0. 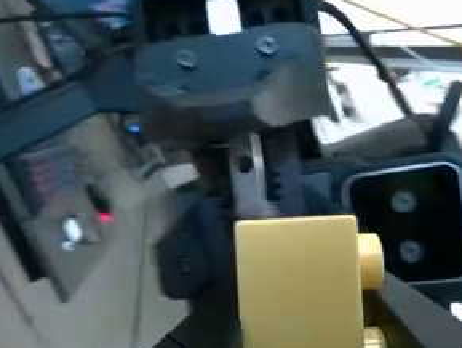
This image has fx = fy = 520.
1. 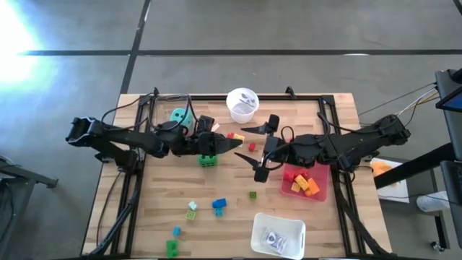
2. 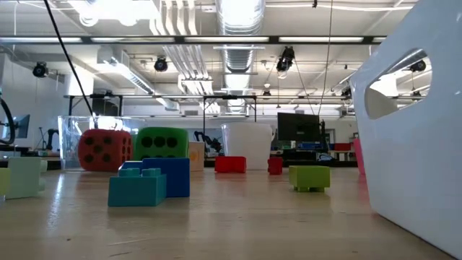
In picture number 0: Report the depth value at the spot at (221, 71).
0.158 metres

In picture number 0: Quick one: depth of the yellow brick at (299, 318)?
0.079 metres

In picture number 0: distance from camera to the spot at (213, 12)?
0.175 metres

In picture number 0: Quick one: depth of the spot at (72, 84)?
0.516 metres

